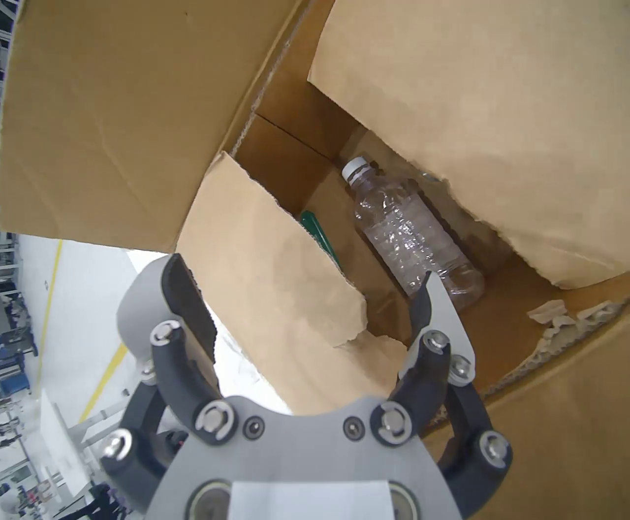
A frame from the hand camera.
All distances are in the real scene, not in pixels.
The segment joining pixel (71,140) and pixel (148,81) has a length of 2.4 inches.
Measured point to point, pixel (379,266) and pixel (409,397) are 9.1 inches apart.
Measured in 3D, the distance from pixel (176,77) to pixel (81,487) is 85.0 inches.
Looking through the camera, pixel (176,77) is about 5.8 inches away.
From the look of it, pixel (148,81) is 5.5 inches from the camera.
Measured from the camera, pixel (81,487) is 46.4 inches away.
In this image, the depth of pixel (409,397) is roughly 2.6 inches.
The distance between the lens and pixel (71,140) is 5.4 inches.
